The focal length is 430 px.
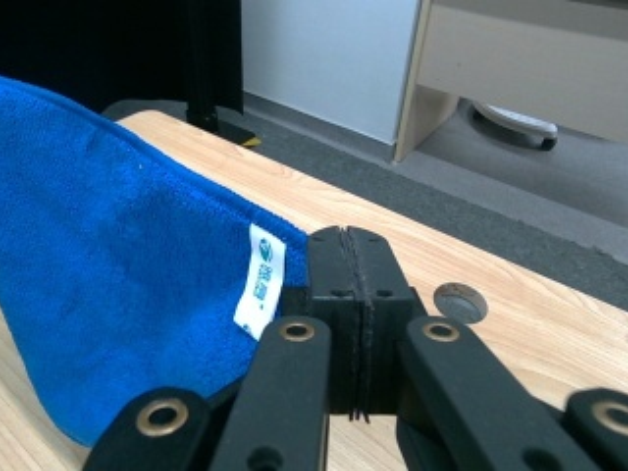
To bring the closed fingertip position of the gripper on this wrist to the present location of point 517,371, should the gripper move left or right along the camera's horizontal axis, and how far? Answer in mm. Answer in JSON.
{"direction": "right", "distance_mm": 159}

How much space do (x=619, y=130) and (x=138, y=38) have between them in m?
1.638

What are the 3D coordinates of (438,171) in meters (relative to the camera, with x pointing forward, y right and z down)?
(1.641, 0.476, -0.244)

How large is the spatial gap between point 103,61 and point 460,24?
1233 millimetres

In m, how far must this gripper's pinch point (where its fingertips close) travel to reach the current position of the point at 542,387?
0.310

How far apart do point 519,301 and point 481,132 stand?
165.0 cm

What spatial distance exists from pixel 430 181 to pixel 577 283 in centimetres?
58.8

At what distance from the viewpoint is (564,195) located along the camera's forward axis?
1.552m

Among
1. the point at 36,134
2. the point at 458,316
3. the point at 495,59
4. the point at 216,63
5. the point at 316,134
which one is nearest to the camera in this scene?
the point at 36,134

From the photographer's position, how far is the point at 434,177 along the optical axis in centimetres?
161.0

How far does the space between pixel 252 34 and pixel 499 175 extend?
1.144 metres

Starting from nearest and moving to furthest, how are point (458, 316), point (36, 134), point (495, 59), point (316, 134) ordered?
point (36, 134), point (458, 316), point (495, 59), point (316, 134)

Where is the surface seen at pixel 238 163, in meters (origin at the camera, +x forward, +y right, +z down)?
(0.565, -0.101, -0.095)

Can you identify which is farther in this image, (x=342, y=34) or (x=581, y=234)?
(x=342, y=34)

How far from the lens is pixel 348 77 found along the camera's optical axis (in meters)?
1.604

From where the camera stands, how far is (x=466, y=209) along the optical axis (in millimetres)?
1472

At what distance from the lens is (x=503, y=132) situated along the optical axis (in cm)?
189.3

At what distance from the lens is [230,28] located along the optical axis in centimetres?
149.2

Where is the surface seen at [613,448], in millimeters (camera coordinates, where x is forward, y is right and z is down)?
(49, 34, 25)

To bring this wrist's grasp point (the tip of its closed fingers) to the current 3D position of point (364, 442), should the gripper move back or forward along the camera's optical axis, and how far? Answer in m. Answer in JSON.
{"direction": "forward", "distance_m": 0.189}

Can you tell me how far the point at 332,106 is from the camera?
172.1 cm

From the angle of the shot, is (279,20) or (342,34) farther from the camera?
(279,20)

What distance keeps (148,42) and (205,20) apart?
304 millimetres

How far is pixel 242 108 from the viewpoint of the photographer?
5.540 feet

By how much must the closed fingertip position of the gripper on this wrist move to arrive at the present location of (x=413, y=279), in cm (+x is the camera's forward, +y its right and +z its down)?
(30.9, 9.1, 3.7)

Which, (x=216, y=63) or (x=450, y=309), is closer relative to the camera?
(x=450, y=309)

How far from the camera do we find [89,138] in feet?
0.649
